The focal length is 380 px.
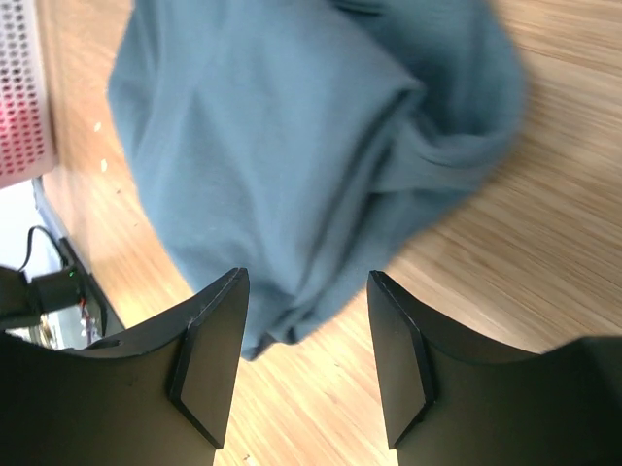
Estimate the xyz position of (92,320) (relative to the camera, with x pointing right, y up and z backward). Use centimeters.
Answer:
(-35.0, -14.1, -60.1)

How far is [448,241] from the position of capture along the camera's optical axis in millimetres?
148

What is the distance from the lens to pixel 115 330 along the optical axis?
1.804 ft

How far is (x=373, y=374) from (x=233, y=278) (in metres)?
0.104

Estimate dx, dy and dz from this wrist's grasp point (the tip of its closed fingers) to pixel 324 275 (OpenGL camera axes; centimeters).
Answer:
(0.8, -0.1, -2.2)

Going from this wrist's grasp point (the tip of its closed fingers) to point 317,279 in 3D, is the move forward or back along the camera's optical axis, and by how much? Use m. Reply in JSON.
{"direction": "forward", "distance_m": 0.024}

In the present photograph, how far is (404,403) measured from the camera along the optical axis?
9.0cm

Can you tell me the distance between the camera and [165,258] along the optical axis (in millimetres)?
359

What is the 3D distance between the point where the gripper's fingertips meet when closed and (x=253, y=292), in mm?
50

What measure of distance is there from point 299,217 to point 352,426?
13.6 centimetres

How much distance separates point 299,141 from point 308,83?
0.066 ft

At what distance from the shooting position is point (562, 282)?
0.123 m

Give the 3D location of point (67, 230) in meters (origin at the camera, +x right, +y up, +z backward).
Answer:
(-0.418, 0.003, -0.643)

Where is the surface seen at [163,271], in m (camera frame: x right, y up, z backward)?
(-0.145, -0.038, -0.370)

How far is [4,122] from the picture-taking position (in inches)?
19.47

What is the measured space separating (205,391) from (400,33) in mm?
131

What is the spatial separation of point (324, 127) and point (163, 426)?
3.85 inches

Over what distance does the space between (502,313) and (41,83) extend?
0.619 meters

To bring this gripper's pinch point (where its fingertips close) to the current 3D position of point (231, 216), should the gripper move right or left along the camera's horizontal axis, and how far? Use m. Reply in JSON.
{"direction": "left", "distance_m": 0.037}

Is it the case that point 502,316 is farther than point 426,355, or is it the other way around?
point 502,316

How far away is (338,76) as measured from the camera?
0.397 feet

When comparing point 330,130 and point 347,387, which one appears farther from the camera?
point 347,387

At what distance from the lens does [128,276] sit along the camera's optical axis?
1.482ft

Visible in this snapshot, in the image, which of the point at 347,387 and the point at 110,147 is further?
the point at 110,147

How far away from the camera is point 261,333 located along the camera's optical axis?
19.3cm

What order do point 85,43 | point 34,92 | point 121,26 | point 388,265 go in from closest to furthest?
point 388,265, point 121,26, point 85,43, point 34,92

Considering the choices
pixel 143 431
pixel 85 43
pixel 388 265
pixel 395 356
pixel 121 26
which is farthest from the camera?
pixel 85 43
